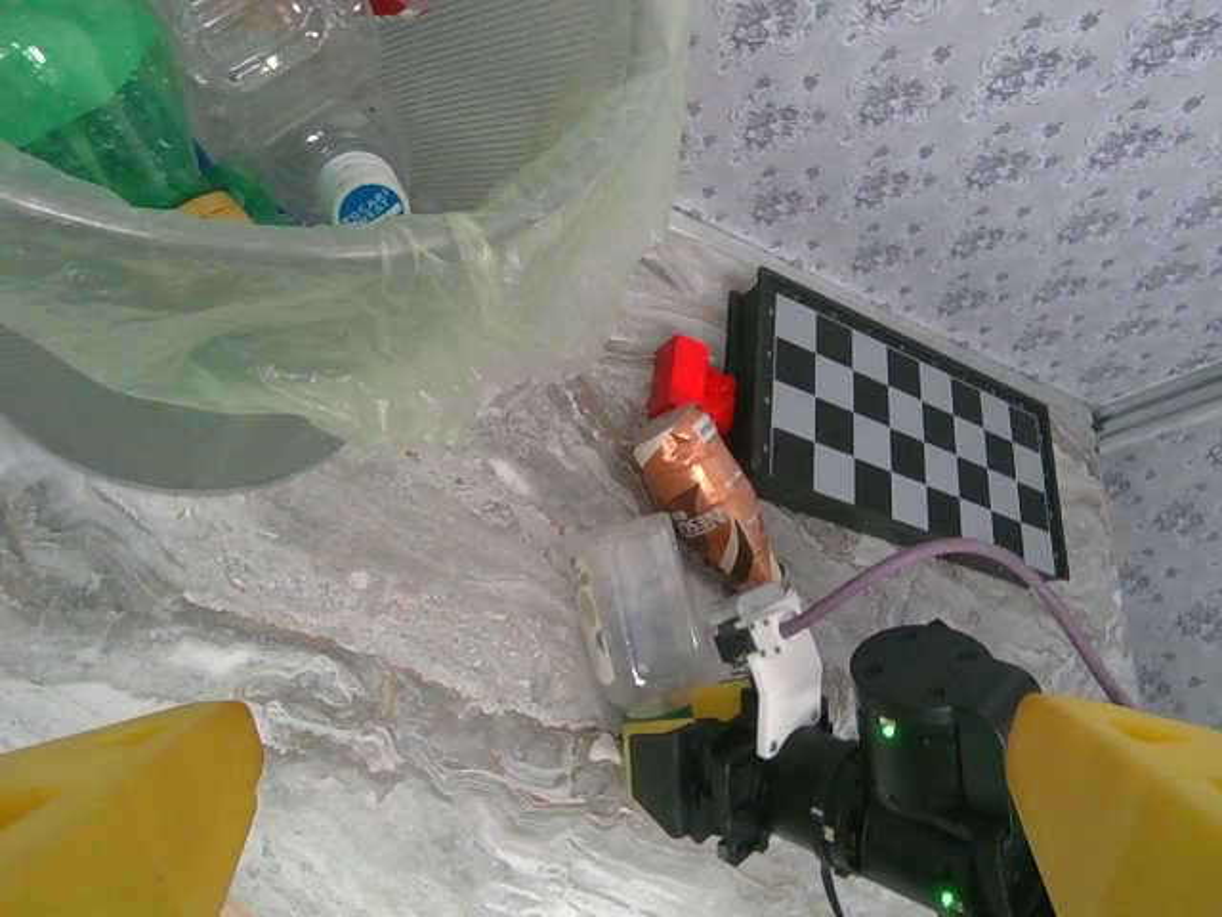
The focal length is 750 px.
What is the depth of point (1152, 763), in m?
0.07
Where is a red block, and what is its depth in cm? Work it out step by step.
Location: (688, 373)
Edge pixels: (653, 373), (736, 389)
Size in pixels = sqrt((736 - 653)^2 + (389 - 373)^2) = 85 px
Physical size ≈ 6.6 cm
Distance from the camera = focal length * physical size / size in pixels = 750 * 6.6 / 85 = 58.2 cm
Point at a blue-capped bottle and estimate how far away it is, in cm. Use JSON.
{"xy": [354, 182], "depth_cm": 26.9}
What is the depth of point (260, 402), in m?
0.22
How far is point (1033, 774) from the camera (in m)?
0.09
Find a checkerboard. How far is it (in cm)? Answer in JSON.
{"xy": [898, 440], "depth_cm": 61.6}
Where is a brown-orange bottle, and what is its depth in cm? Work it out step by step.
Location: (711, 507)
Edge pixels: (675, 522), (747, 480)
Size in pixels = sqrt((747 - 675)^2 + (522 - 480)^2) = 83 px
Physical size ≈ 5.8 cm
Distance from the camera = focal length * physical size / size in pixels = 750 * 5.8 / 83 = 52.4 cm
